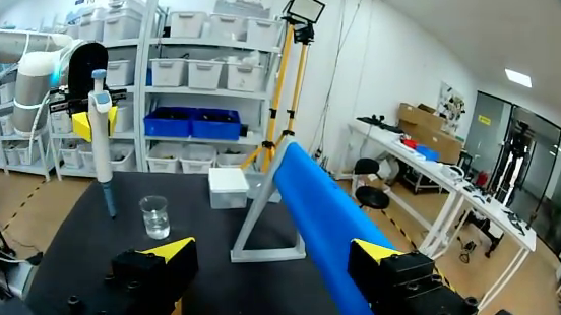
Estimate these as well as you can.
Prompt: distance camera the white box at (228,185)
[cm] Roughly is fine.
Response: approx. 57 centimeters

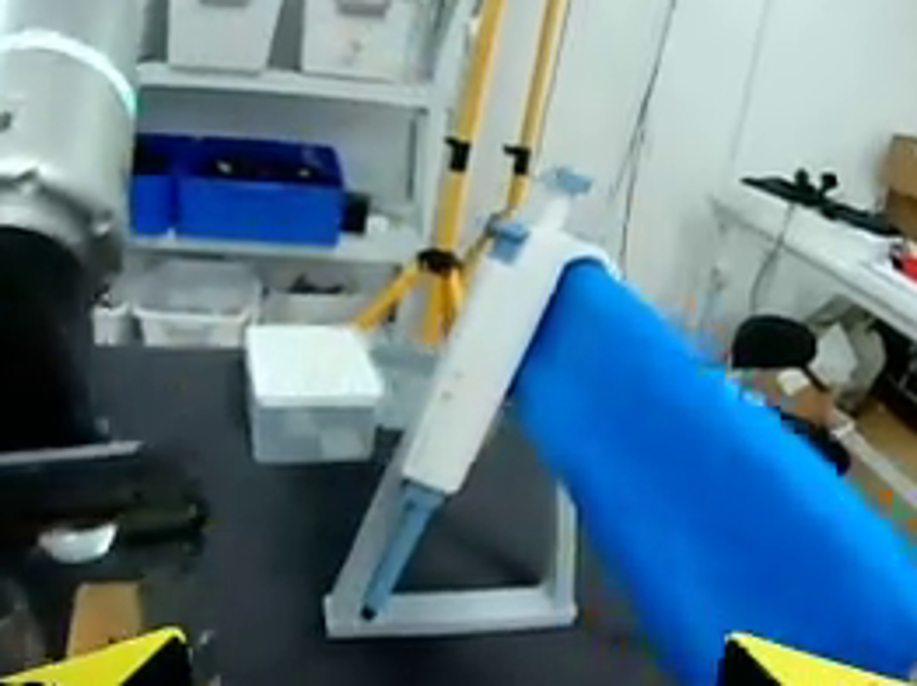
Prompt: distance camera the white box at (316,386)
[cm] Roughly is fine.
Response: approx. 58 centimeters

